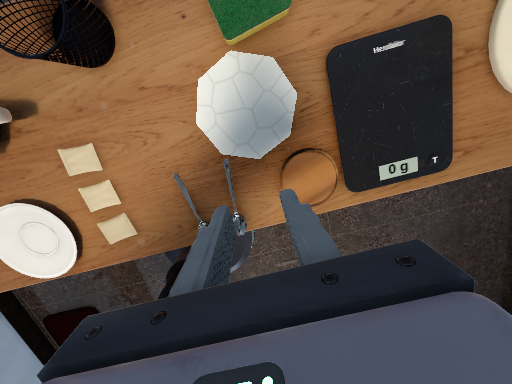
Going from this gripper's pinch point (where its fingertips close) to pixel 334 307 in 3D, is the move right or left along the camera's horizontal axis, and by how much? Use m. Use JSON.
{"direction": "right", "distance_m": 0.018}

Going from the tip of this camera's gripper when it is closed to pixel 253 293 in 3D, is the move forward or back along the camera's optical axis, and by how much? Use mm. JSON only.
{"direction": "back", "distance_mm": 118}

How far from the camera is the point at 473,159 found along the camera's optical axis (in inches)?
15.25

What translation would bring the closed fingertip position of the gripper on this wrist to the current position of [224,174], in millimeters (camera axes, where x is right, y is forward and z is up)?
(-54, 208, 45)

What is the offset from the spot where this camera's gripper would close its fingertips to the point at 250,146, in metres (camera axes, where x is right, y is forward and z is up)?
(-0.010, 0.192, 0.089)

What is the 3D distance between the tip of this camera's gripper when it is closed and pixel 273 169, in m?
0.21

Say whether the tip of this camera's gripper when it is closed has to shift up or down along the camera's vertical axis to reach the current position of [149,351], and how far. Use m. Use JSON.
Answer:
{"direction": "down", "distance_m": 0.024}

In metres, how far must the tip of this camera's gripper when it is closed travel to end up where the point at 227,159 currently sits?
0.21

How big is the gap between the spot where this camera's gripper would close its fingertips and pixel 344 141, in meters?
0.24

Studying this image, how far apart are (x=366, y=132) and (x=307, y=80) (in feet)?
0.39

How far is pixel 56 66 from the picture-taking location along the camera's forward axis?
0.34 metres

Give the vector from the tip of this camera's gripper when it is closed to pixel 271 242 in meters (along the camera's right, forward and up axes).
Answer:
(0.088, 1.162, -0.275)

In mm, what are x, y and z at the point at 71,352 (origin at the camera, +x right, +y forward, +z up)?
(-51, 65, -44)

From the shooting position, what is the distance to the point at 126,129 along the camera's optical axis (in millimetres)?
368

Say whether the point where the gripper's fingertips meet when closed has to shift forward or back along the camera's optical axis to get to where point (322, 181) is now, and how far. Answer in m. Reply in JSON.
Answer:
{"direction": "forward", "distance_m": 0.182}

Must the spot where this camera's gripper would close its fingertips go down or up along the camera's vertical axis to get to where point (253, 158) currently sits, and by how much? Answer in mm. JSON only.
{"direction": "up", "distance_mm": 70}

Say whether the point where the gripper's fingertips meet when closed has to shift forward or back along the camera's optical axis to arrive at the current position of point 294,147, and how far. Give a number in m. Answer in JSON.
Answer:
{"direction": "forward", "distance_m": 0.194}

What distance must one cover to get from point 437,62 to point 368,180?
7.23 inches

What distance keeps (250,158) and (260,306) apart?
334 millimetres

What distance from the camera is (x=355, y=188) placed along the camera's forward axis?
1.257ft
